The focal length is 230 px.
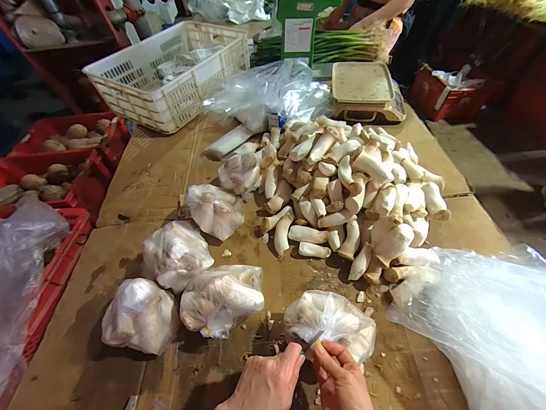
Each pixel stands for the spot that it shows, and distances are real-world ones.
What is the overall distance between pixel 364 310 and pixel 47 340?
69.5 centimetres

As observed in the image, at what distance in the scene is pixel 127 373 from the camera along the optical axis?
44.9 cm

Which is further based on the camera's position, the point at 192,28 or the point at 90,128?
the point at 90,128

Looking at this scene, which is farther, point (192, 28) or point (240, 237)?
point (192, 28)

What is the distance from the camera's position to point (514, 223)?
4.474ft

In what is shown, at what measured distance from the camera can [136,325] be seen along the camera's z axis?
424 millimetres

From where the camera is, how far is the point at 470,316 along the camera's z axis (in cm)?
37.8

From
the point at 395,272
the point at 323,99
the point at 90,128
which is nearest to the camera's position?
the point at 395,272

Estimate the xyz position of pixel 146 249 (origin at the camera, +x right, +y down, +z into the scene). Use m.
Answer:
(-0.273, 0.096, 0.496)

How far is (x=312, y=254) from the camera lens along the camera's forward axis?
561 millimetres

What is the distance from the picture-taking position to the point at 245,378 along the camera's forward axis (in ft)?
1.04

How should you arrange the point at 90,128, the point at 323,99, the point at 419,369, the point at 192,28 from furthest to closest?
the point at 90,128 > the point at 192,28 > the point at 323,99 > the point at 419,369

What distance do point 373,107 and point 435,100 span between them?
1.76 metres

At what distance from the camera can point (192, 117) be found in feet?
3.08

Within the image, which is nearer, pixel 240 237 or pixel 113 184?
pixel 240 237

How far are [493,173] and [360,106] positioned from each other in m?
1.45

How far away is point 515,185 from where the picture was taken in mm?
1518

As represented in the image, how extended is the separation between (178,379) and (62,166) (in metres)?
1.51

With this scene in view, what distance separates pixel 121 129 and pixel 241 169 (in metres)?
1.52

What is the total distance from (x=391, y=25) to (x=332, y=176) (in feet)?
4.05

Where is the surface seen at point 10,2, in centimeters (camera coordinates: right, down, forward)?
(-172.6, -132.9, 151.2)

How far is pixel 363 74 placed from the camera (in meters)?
0.91

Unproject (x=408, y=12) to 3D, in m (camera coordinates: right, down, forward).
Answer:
(0.763, -1.078, 1.292)
